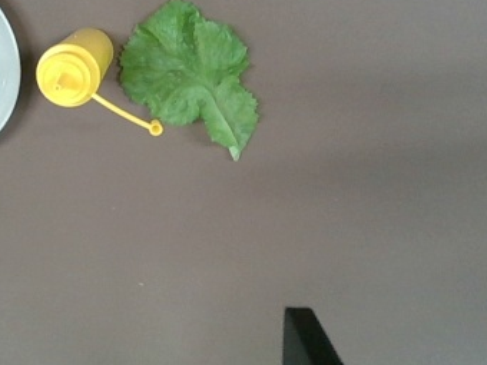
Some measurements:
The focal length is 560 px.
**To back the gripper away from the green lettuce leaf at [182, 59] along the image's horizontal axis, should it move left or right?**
Left.

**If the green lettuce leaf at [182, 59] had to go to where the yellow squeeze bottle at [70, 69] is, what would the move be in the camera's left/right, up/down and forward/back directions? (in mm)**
85 mm to the left; 22 mm down; 137 mm back.

